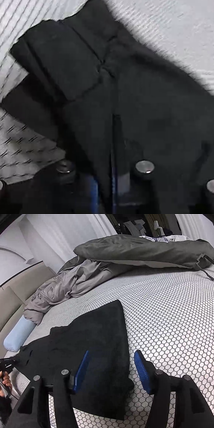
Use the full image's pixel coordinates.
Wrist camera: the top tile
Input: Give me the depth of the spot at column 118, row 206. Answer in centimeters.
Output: Approx. 7.5 centimeters
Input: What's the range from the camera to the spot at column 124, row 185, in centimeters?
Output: Approx. 8.2 centimeters
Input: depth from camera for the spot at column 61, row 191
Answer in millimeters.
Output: Approx. 78 millimeters
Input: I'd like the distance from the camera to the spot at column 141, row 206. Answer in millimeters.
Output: Approx. 74 millimeters
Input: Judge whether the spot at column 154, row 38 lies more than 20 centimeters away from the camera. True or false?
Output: True
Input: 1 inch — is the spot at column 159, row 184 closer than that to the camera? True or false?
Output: False
